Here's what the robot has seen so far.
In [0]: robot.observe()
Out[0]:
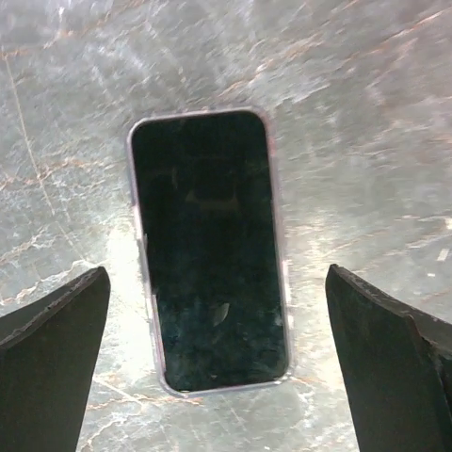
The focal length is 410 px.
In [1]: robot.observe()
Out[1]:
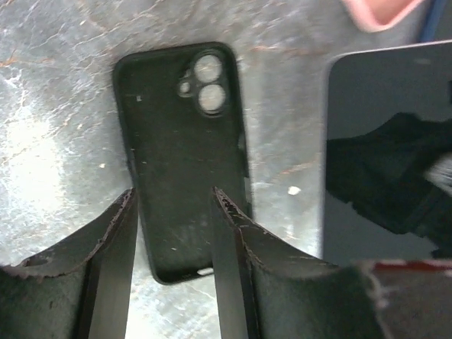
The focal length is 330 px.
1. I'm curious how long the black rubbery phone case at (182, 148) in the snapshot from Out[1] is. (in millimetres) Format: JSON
{"result_mm": 153}
